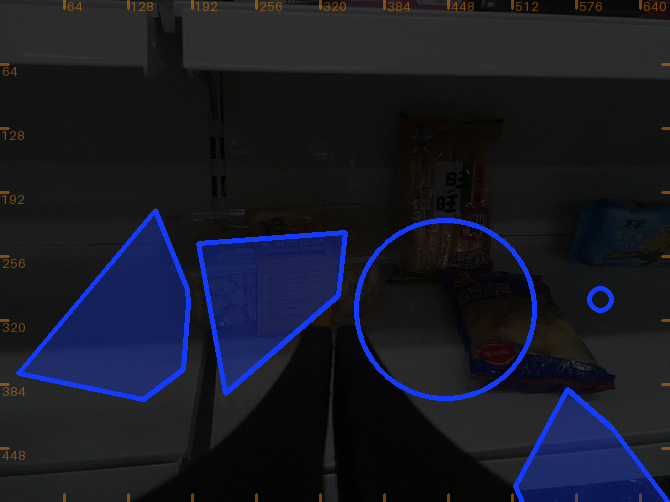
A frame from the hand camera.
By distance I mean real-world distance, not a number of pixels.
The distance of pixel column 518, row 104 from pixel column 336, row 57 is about 48.9 centimeters.
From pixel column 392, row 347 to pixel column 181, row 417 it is 20.4 centimeters.
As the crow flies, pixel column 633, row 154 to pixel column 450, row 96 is 28.6 centimeters.
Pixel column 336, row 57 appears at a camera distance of 25.7 centimeters.
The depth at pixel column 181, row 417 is 41.5 centimeters.
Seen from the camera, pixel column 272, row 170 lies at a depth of 65.9 centimeters.
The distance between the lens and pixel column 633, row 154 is 72.8 centimeters.
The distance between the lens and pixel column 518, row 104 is 67.6 centimeters.
